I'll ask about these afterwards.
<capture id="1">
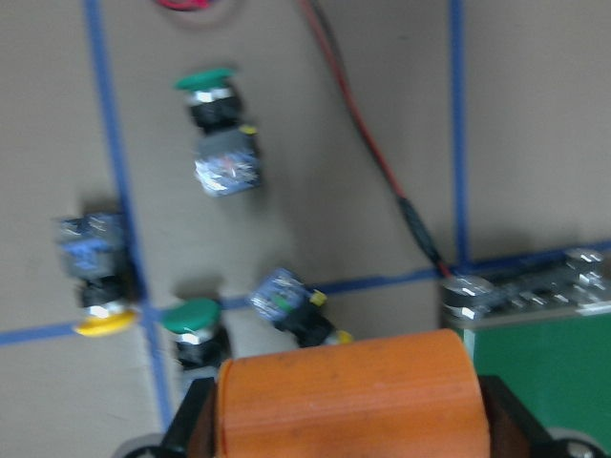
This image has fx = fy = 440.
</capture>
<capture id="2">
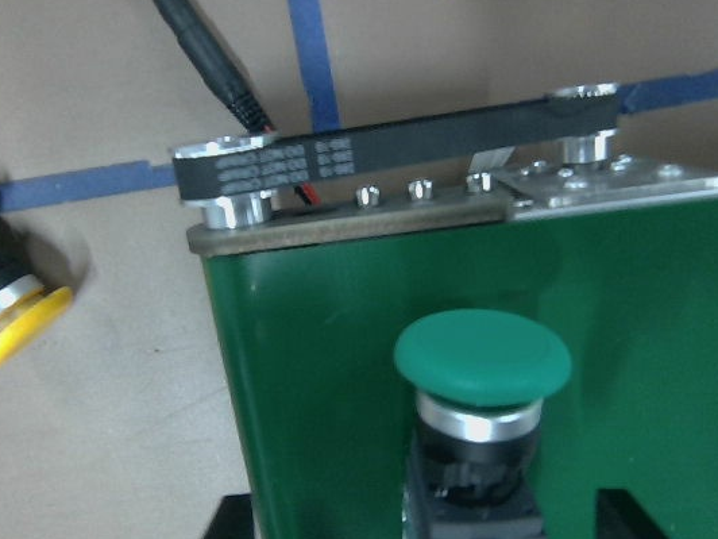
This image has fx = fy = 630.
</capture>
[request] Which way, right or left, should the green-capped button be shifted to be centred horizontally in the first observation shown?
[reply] Right.
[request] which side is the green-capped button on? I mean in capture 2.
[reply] Right.
